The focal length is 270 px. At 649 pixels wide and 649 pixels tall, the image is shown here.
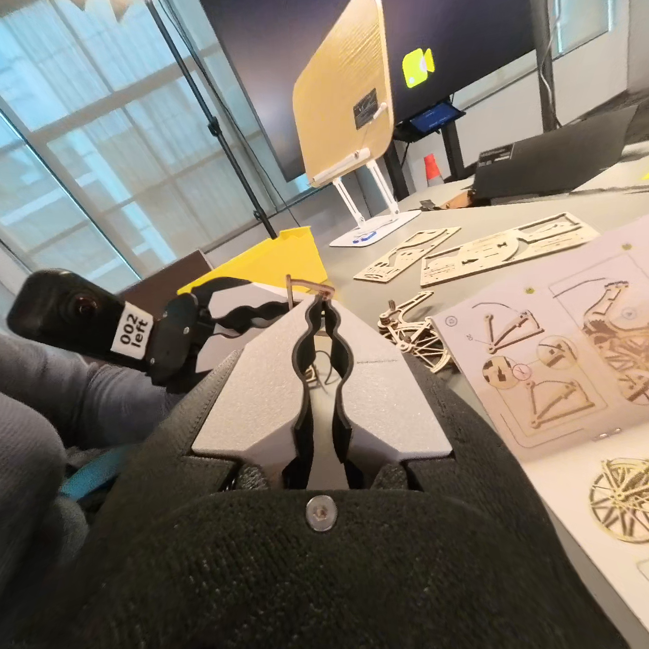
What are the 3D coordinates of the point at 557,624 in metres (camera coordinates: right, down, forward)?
(0.033, 0.042, 0.038)

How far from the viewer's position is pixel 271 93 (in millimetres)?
1306

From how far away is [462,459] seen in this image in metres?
0.06

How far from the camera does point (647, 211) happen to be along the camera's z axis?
0.837 feet

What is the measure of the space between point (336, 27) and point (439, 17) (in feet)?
4.60

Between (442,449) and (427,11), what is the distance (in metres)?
2.06

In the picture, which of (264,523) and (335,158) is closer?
(264,523)

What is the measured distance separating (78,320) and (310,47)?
1.71m

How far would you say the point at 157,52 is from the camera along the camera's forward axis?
2256 millimetres

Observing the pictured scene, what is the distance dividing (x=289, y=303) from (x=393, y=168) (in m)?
1.79

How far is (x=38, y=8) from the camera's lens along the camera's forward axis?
6.614 ft

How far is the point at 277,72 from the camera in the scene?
4.206 feet

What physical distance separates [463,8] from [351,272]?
1826 millimetres

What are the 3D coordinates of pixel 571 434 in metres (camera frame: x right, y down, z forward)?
(0.121, 0.054, 0.134)

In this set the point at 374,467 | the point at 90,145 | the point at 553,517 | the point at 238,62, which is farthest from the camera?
the point at 90,145

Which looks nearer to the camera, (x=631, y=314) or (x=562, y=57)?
(x=631, y=314)

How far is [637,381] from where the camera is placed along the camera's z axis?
13.1cm

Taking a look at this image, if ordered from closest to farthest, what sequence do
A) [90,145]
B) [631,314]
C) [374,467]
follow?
1. [374,467]
2. [631,314]
3. [90,145]

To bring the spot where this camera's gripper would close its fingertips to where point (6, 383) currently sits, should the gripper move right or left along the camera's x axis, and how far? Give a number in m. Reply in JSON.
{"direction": "left", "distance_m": 0.322}

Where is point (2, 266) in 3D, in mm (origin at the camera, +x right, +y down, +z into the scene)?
(-2776, -500, 2351)

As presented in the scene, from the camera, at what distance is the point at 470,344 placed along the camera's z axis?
0.511 feet

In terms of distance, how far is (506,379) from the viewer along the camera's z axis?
5.77 inches

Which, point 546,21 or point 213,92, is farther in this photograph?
point 213,92

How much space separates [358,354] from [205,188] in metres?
3.10

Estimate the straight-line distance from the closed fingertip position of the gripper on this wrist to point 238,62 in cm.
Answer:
164.7

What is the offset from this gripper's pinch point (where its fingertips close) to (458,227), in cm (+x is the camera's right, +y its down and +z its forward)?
(21.4, -14.1, 28.0)

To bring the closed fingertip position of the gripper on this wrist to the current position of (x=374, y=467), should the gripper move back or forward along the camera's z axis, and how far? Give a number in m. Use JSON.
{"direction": "back", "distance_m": 0.084}
